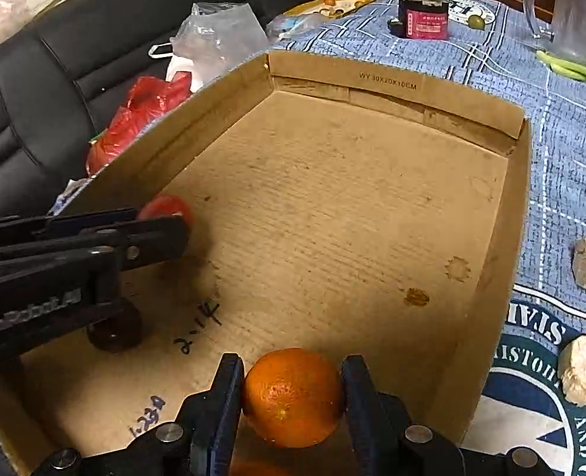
Determine whether point (197, 456) or point (203, 373) is closer to the camera.
a. point (197, 456)
b. point (203, 373)
a. point (197, 456)
What's the z-distance of the orange at (292, 397) from the camera?
a. 44 centimetres
b. 16 centimetres
c. 10 centimetres
d. 27 centimetres
c. 10 centimetres
What is the true 3D distance from point (16, 199) to the orange at (292, 397)?
a. 199 centimetres
b. 814 centimetres
c. 403 centimetres
d. 99 centimetres
d. 99 centimetres
Find out if point (16, 199) is farther than 200 centimetres from the camera
a. No
b. Yes
a. No
For point (224, 252) and point (423, 459), how much farther from the camera is the first?
a. 4 centimetres
b. 21 centimetres
c. 12 centimetres
d. 7 centimetres
c. 12 centimetres
Where along the depth axis is point (213, 29), counting from the camera?
a. 28 centimetres
b. 60 centimetres
b. 60 centimetres
Estimate how far from the lens point (243, 71) is.
a. 18 centimetres
b. 26 centimetres
c. 12 centimetres
b. 26 centimetres
